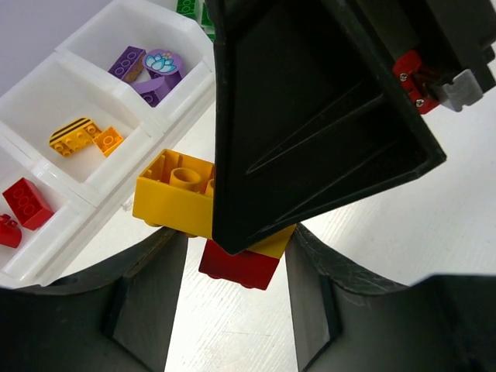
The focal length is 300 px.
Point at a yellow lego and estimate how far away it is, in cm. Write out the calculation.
Position in the image: (109, 139)
Endpoints: (99, 148), (118, 133)
Span in the image = √((118 − 99)² + (148 − 133)²) = 24 px
Real span ≈ 3.1 cm
Depth = focal length × real span ÷ span in the image = 300 × 3.1 ÷ 24 = 38.8 cm
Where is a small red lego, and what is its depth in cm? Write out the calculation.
Position in the image: (11, 235)
Endpoints: (10, 219), (10, 246)
Span in the image = 246 − 219 = 27 px
Real span ≈ 3.4 cm
Depth = focal length × real span ÷ span in the image = 300 × 3.4 ÷ 27 = 37.8 cm
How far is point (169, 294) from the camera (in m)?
0.118
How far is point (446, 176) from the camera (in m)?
0.331
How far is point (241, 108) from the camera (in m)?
0.084
